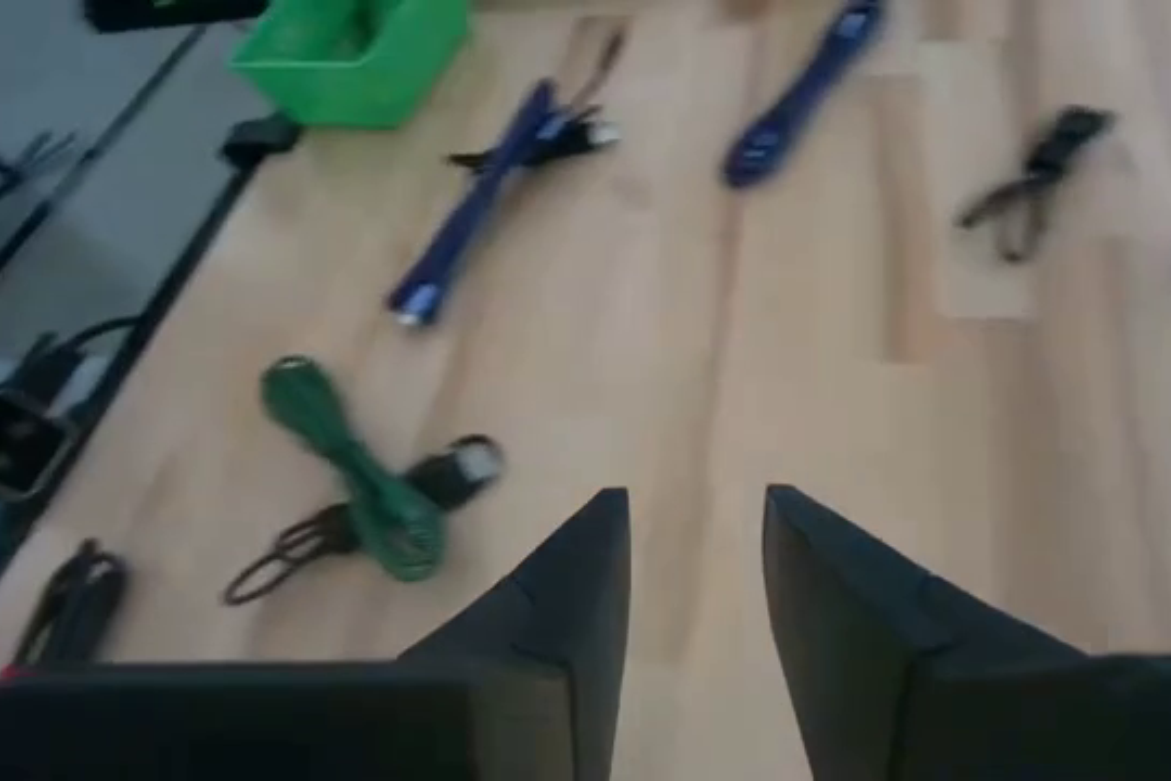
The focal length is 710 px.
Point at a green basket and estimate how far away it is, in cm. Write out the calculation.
Location: (343, 85)
Edge pixels: (233, 63), (447, 63)
Size in the image = 447 - 233 = 214 px
Actual size ≈ 13.6 cm
Distance = focal length · actual size / size in the image = 710 · 13.6 / 214 = 45.1 cm
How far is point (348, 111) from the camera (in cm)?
46.4
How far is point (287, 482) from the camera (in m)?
0.334
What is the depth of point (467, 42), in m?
0.515
